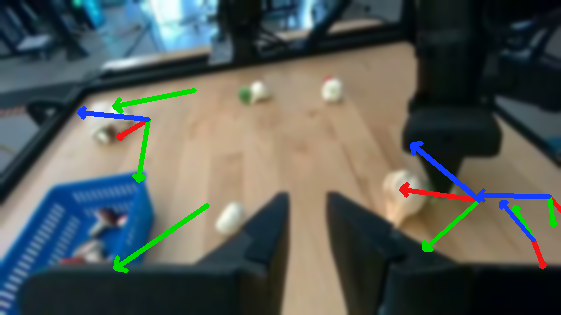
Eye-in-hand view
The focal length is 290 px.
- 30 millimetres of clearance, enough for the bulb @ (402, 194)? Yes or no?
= No.
